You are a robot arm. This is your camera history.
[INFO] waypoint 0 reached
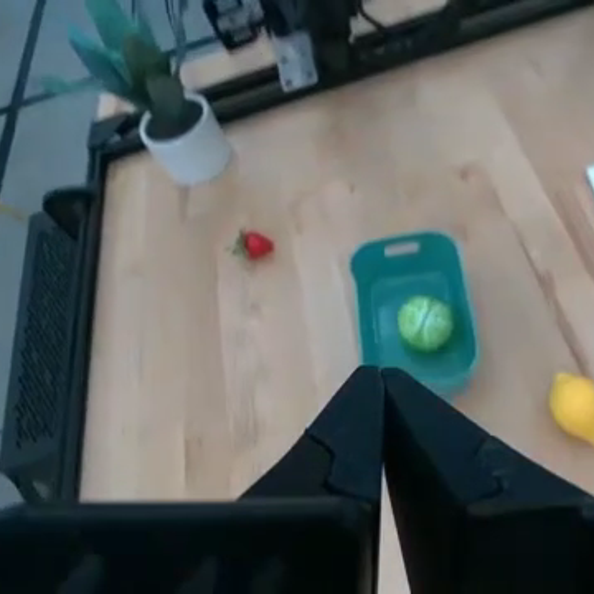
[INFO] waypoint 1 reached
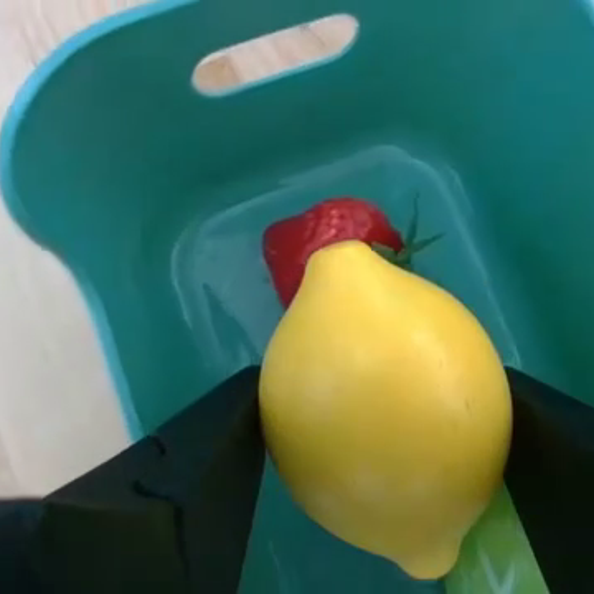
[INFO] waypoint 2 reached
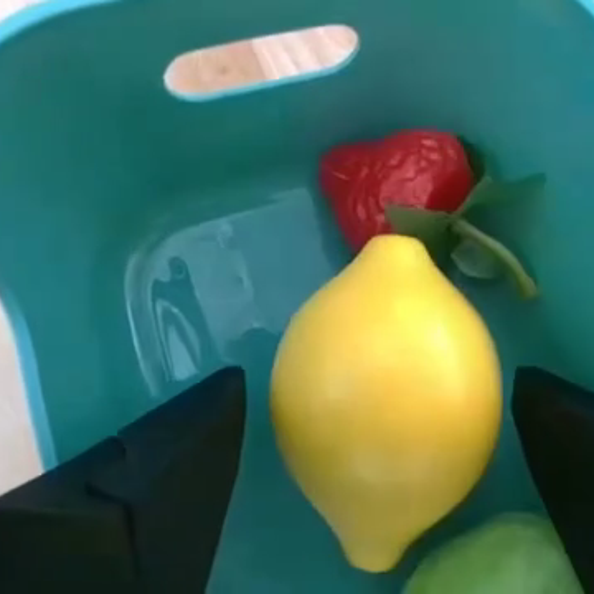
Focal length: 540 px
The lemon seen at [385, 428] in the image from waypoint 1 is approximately 43 mm in width.
